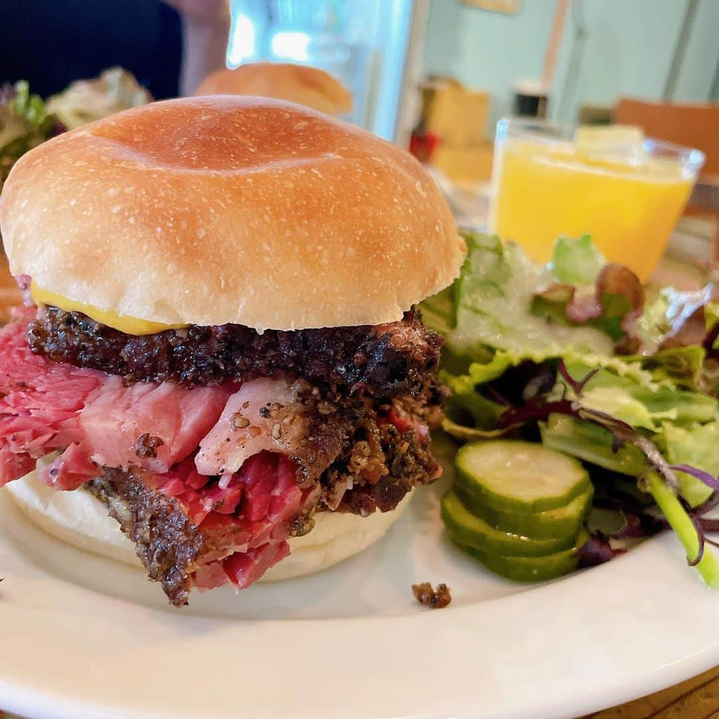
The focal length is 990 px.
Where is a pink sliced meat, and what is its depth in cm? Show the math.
Pixel: (149, 420)
Edge pixels: (82, 434), (222, 408)
Span in pixels = √((222 - 82)² + (434 - 408)²) = 142 px
Physical span ≈ 3.0 cm
Distance = focal length · physical span / span in pixels = 990 · 3.0 / 142 = 20.9 cm
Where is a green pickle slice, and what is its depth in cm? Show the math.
Pixel: (532, 519)
Edge pixels: (463, 503), (584, 519)
Span in pixels = √((584 - 463)² + (519 - 503)²) = 122 px
Physical span ≈ 2.9 cm
Distance = focal length · physical span / span in pixels = 990 · 2.9 / 122 = 23.5 cm
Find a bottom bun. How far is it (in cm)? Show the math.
Pixel: (116, 546)
Edge pixels: (18, 505), (375, 540)
Span in pixels = √((375 - 18)² + (540 - 505)²) = 359 px
Physical span ≈ 8.2 cm
Distance = focal length · physical span / span in pixels = 990 · 8.2 / 359 = 22.6 cm
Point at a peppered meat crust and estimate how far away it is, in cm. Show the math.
Pixel: (246, 352)
Edge pixels: (28, 341), (437, 361)
Span in pixels = √((437 - 28)² + (361 - 341)²) = 409 px
Physical span ≈ 8.9 cm
Distance = focal length · physical span / span in pixels = 990 · 8.9 / 409 = 21.5 cm
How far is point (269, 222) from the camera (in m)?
0.207
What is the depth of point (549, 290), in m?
0.305
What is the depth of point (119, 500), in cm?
21.6
